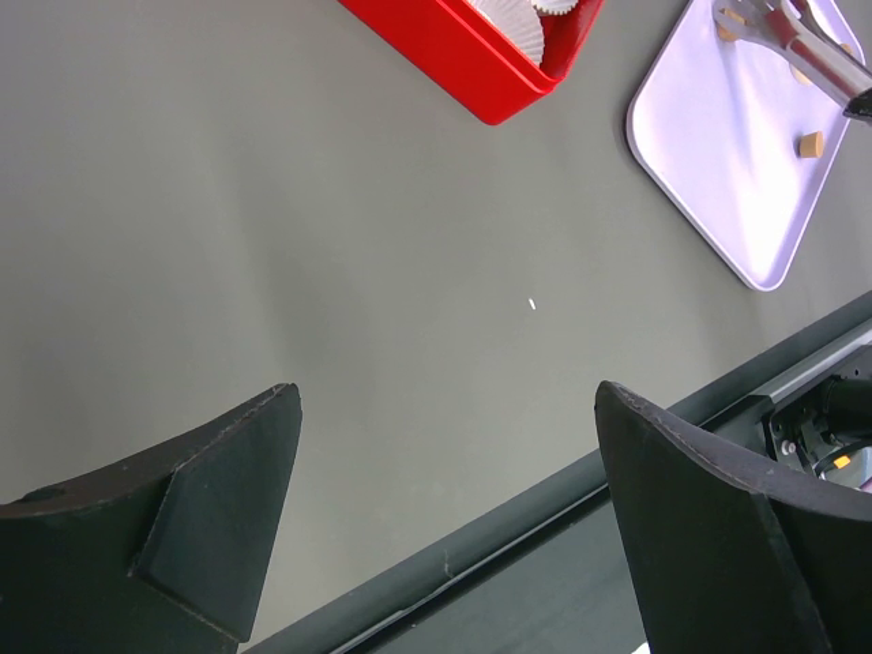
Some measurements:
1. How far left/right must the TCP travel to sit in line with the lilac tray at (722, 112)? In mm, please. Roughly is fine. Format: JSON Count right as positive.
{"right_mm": 237}
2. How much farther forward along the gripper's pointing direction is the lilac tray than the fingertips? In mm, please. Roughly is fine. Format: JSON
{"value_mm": 356}
